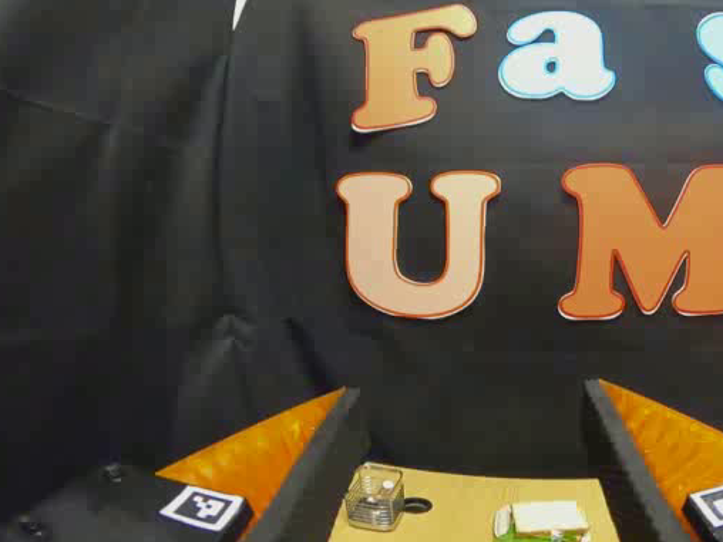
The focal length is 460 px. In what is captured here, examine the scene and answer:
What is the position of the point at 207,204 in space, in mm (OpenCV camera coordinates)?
(-330, -145, 917)

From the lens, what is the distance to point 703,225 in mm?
629

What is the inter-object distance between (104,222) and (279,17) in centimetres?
73.6

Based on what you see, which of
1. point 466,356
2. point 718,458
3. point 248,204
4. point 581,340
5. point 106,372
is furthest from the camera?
point 248,204

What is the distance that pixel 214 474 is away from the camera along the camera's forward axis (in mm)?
109

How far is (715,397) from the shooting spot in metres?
0.638

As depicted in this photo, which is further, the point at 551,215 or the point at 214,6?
the point at 214,6

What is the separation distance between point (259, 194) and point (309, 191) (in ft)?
0.382

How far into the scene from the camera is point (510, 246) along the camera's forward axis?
780 mm

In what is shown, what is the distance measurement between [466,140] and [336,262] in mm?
379

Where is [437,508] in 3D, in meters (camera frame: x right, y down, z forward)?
(0.098, 0.465, 0.673)

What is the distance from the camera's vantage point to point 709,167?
617 millimetres

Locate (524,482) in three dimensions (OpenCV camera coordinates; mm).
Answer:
(268, 465, 731)

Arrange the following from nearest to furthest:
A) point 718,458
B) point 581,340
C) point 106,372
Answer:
point 718,458 < point 106,372 < point 581,340

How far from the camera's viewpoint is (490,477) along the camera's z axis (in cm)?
82.2

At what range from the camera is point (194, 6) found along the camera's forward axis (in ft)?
2.637

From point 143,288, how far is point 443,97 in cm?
70.6

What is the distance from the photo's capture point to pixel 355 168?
2.984 ft

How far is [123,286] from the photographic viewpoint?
2.294ft

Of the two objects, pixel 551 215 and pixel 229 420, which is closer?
pixel 551 215

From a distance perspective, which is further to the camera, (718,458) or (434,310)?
(434,310)

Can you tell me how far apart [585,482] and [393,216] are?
2.264 feet

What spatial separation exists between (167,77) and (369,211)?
1.692ft
